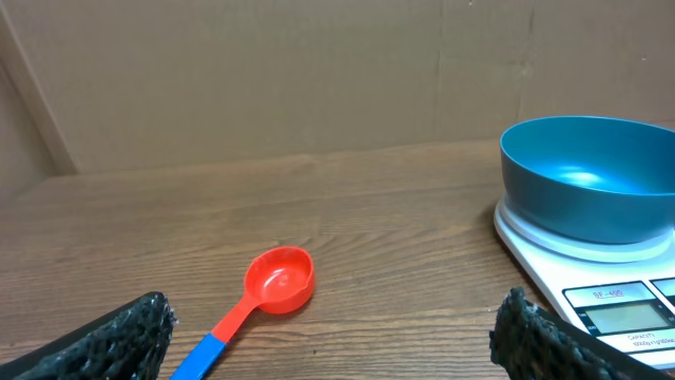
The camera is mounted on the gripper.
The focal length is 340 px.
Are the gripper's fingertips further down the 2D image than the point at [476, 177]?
yep

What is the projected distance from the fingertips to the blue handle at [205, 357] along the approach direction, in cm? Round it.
10

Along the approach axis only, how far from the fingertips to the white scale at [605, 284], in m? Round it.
0.14

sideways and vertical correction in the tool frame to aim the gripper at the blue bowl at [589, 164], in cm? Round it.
right: 28, down: 7

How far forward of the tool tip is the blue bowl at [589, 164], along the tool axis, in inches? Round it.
11

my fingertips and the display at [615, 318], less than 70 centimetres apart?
yep

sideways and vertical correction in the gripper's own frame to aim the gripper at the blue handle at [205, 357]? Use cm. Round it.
left: 10, down: 15

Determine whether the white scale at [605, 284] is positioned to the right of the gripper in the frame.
yep

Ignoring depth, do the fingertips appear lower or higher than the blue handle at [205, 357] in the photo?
higher

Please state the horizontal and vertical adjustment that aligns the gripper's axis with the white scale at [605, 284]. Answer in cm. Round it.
right: 22, down: 12

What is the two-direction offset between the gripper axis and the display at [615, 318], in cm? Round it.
right: 21, down: 12

